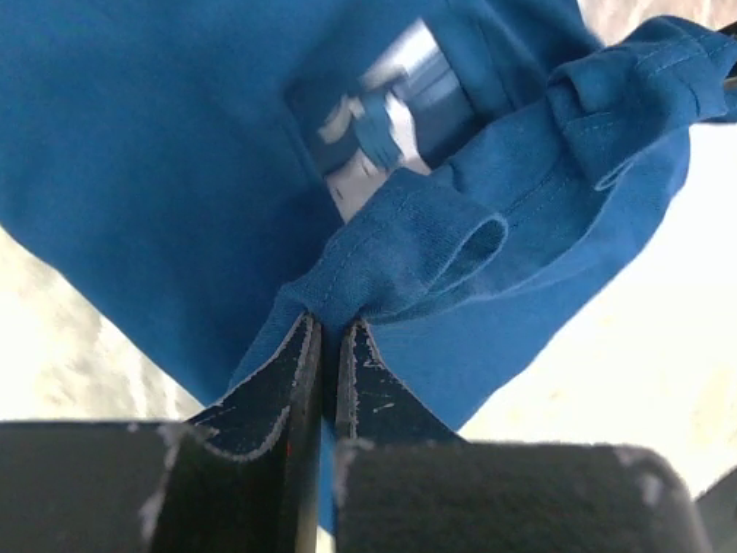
Is the spot at (34, 327) farther from the camera than the spot at (64, 19), or is it the other way around?
The spot at (34, 327)
Report the point-to-point distance between the spot at (375, 148) and the spot at (520, 536).
21.8 cm
The spot at (170, 238) — depth?
20.3 cm
